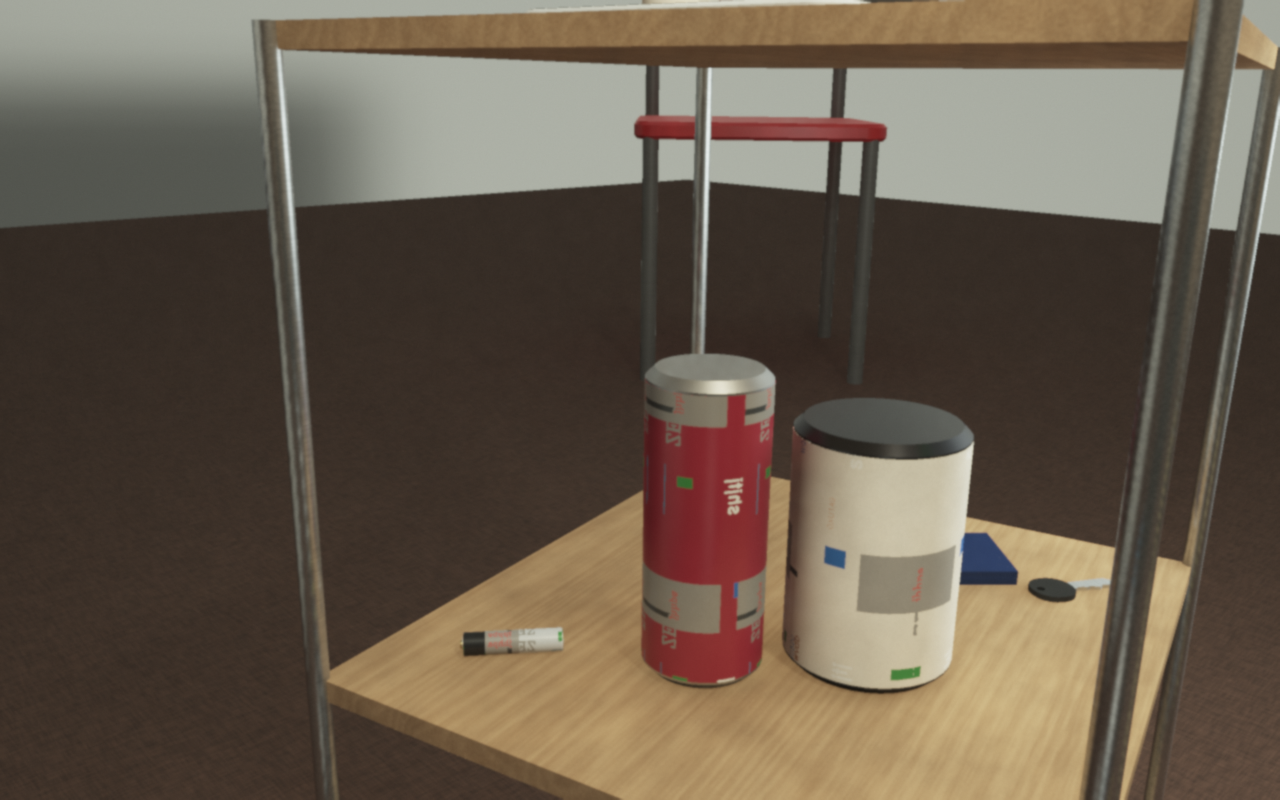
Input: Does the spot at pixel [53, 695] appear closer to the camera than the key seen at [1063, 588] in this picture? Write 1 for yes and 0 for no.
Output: 0
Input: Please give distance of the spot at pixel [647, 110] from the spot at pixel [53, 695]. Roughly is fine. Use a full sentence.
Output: The spot at pixel [647, 110] and the spot at pixel [53, 695] are 162 cm apart.
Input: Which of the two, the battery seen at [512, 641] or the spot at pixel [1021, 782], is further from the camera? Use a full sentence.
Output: In this photo, of the battery seen at [512, 641] and the spot at pixel [1021, 782], the more distant one is the battery seen at [512, 641].
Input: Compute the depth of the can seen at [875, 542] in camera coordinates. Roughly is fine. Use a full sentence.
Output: The can seen at [875, 542] is at a depth of 43 cm.
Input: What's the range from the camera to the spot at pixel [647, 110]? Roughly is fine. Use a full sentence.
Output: The camera sees the spot at pixel [647, 110] at a depth of 222 cm.
